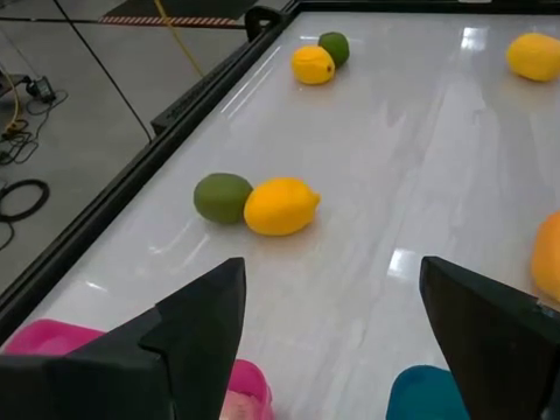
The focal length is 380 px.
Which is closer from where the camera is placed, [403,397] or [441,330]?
[441,330]

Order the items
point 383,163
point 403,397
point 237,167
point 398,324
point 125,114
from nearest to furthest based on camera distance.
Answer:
point 403,397
point 398,324
point 383,163
point 237,167
point 125,114

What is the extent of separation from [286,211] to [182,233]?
0.118 metres

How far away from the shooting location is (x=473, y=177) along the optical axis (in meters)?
0.367

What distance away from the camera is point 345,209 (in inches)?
14.66

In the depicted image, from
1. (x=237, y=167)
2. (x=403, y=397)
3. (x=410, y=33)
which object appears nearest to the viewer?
(x=403, y=397)

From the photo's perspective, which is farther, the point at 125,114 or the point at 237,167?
the point at 125,114

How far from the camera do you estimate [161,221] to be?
1.343 feet

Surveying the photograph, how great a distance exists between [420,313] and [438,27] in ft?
1.606

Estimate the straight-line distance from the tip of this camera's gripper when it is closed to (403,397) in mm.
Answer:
129

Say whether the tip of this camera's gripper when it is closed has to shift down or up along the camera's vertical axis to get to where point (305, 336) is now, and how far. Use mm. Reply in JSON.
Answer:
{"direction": "down", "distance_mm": 79}

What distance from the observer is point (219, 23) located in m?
2.866

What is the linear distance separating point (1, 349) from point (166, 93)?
7.156 ft

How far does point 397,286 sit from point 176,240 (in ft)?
0.717

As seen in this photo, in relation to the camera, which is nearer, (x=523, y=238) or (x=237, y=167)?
(x=523, y=238)

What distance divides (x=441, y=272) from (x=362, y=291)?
228 mm

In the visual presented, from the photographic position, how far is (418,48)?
1.802ft

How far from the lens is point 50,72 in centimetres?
281.2

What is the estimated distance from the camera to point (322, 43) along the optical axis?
531mm

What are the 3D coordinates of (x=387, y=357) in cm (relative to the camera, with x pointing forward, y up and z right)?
(27.1, -10.8, 7.9)

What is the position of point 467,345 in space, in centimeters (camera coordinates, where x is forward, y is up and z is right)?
(7.9, -2.9, 4.0)

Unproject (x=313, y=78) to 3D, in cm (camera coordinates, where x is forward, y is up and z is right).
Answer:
(51.9, 18.0, 4.6)

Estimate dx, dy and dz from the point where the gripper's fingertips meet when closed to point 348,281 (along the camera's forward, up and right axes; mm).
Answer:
(210, -41, 43)

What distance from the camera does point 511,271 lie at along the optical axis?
0.967 ft

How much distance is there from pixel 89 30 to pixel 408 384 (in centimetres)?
383.0

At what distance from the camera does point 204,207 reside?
368mm

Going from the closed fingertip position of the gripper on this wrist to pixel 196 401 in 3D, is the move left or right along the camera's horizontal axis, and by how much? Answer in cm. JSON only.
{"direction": "left", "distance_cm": 3.1}
